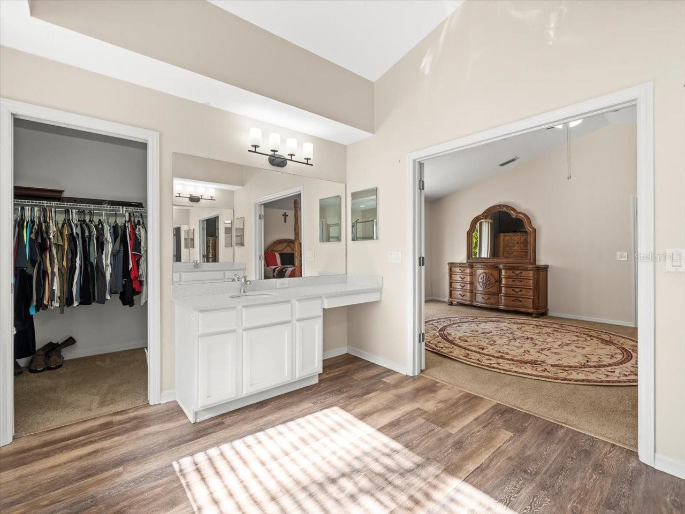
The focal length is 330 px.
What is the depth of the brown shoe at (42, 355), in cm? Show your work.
Edges: (49, 342), (34, 372)
Real span parallel to the image plane ≈ 33.3 cm
Apparent span = √((49 - 34)² + (372 - 342)²) = 34 px
Depth = focal length × real span / apparent span = 330 × 33.3 / 34 = 323.2 cm
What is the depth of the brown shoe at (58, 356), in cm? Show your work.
Edges: (70, 336), (49, 370)
Real span parallel to the image plane ≈ 40.0 cm
Apparent span = √((70 - 49)² + (370 - 336)²) = 40 px
Depth = focal length × real span / apparent span = 330 × 40.0 / 40 = 330.0 cm
